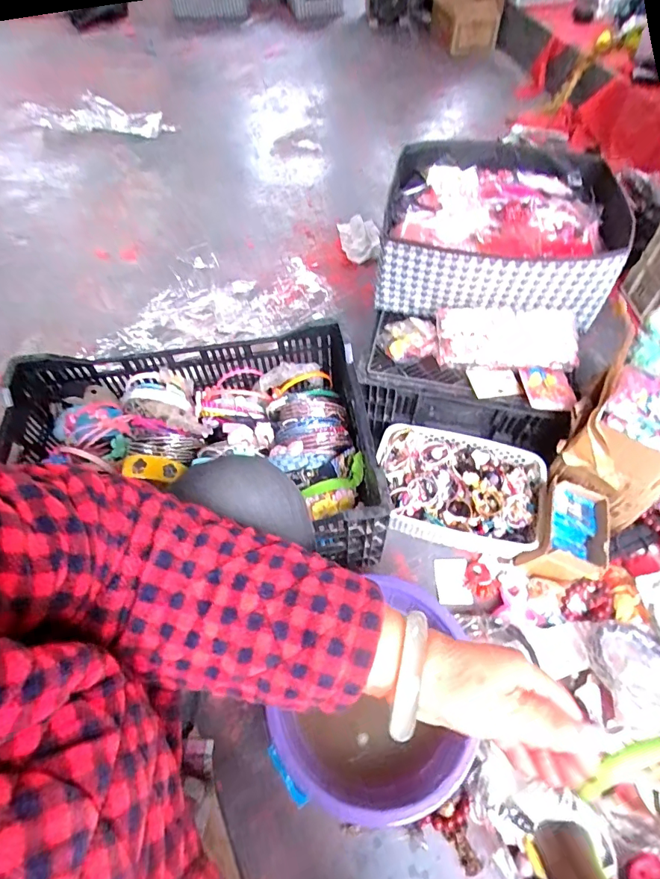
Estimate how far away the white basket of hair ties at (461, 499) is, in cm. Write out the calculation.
Edge pixels: (376, 457), (545, 494)
Actual size ≈ 32.0 cm
Size in the image = √((545 − 376)² + (494 − 457)²) = 173 px
Focal length ≈ 450 px
Depth = focal length × actual size ÷ size in the image = 450 × 32.0 ÷ 173 = 83.2 cm
